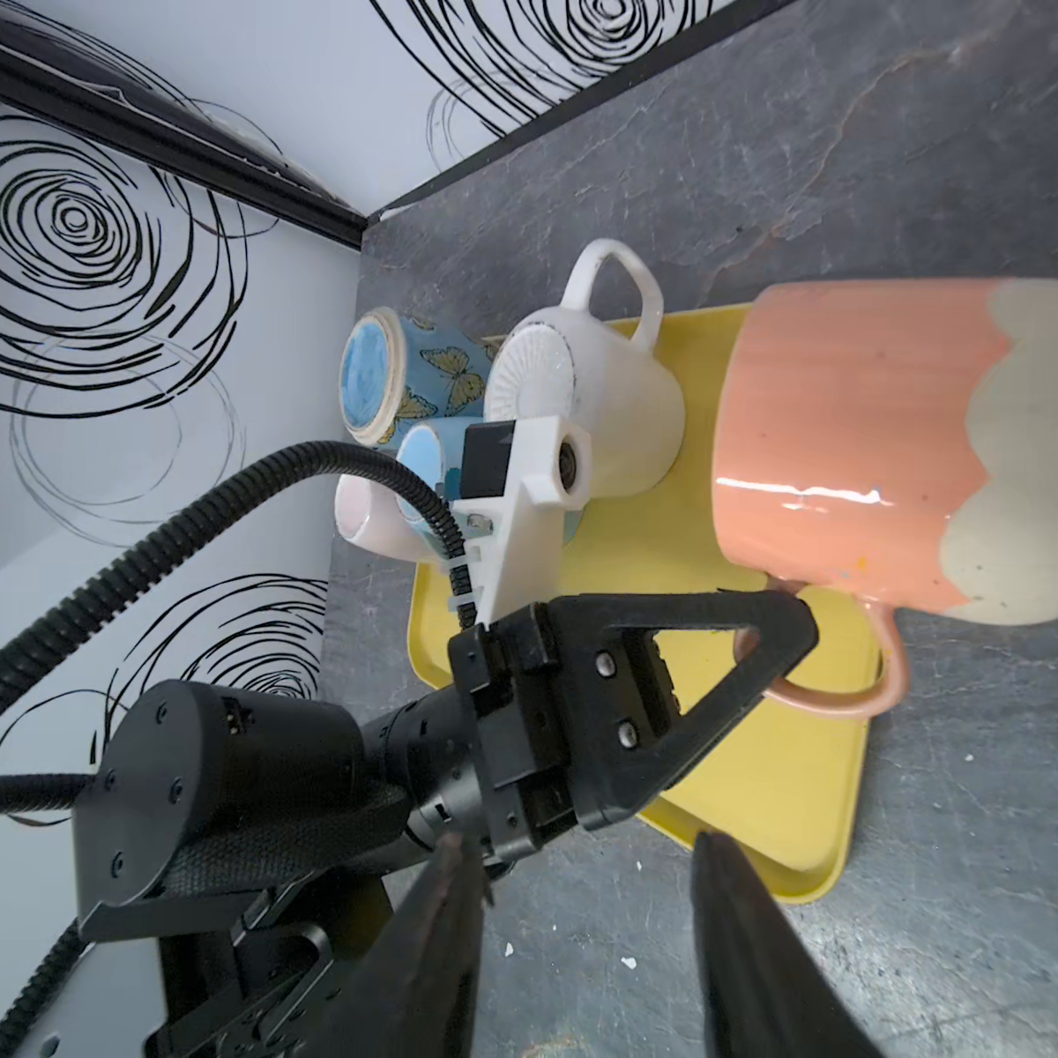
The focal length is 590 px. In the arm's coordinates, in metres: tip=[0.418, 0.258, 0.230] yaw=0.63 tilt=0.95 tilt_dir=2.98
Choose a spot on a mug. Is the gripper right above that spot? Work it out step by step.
Mug: pixel (901, 438)
Where the gripper would land: (942, 712)
Error right in the image ≈ 0.030 m (as if seen from straight overhead; perspective puts the point's pixel left of the landing spot)
Error up in the image ≈ 0.076 m
Image right, in the arm's axes = (cos(yaw), sin(yaw)) = (cos(0.63), sin(0.63)) = (0.808, 0.589)
Image up, in the arm's axes = (-sin(yaw), cos(yaw)) = (-0.589, 0.808)
Move = error right * image right + error up * image up = 0.030 * (0.808, 0.589) + 0.076 * (-0.589, 0.808) = (-0.021, 0.079) m
Goal = tip + move = (0.418, 0.258) + (-0.021, 0.079) = (0.397, 0.337) m
Length of the move = sqrt((-0.021)^2 + 0.079^2) = 0.082 m
Lined up (within 0.02 m)? 0.082 >= 0.02, so no
